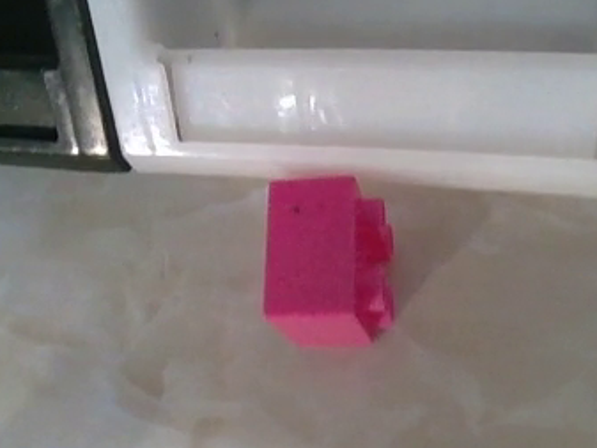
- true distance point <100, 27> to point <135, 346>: 3.2in
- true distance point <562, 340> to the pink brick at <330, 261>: 2.3in
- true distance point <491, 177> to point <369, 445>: 2.6in
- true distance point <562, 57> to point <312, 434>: 3.9in
